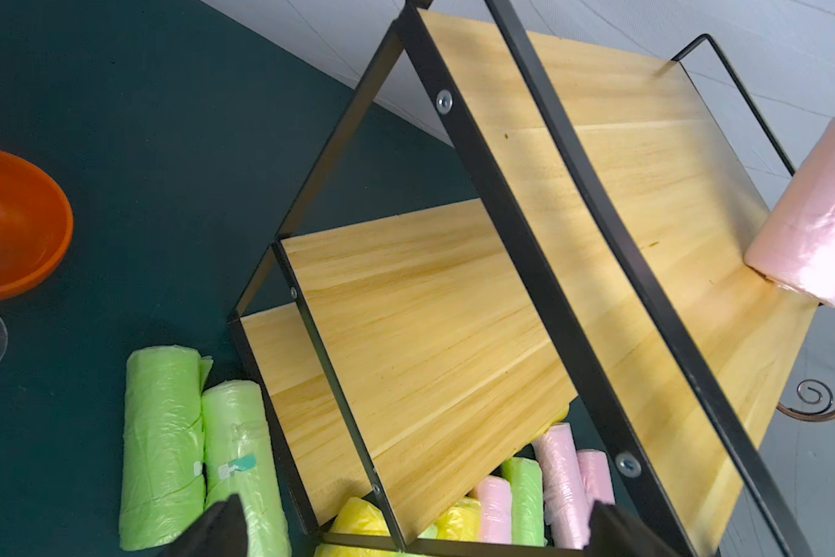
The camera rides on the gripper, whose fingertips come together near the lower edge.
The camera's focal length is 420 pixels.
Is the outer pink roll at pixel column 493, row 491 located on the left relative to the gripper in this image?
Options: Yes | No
No
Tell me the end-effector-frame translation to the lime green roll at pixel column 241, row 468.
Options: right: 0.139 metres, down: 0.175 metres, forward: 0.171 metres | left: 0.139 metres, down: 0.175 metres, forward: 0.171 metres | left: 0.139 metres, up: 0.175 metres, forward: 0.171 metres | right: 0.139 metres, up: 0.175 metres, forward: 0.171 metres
left: 0.139 metres, down: 0.175 metres, forward: 0.171 metres
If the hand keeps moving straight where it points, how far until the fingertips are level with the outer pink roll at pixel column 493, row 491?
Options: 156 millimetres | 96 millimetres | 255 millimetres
255 millimetres
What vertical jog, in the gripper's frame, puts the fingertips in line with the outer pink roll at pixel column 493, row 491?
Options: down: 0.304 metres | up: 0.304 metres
down: 0.304 metres
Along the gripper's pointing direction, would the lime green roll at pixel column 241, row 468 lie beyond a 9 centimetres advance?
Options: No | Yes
Yes
